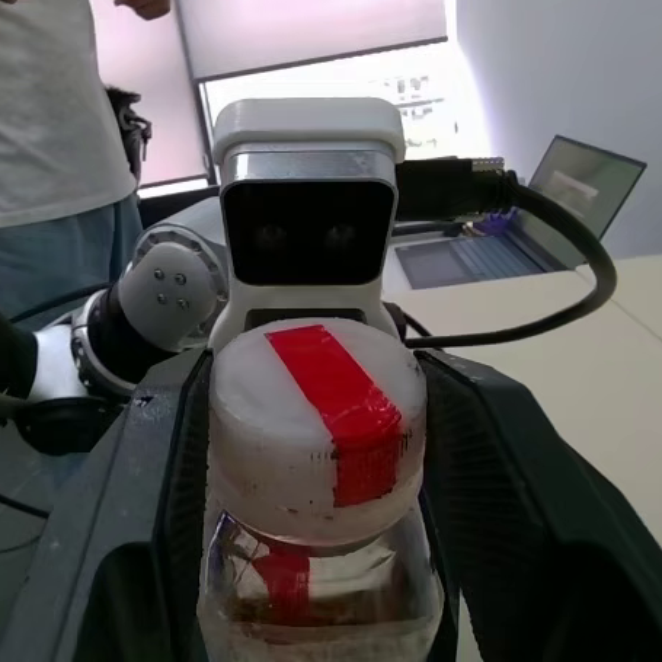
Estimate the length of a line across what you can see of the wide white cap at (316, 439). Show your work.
Physical size ≈ 4.0 cm
Edges: (313, 544), (321, 319)
Size in pixels = √((321 - 313)² + (544 - 319)²) = 225 px
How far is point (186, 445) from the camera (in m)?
0.073
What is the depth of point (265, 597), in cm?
10.2
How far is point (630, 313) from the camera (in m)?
0.527
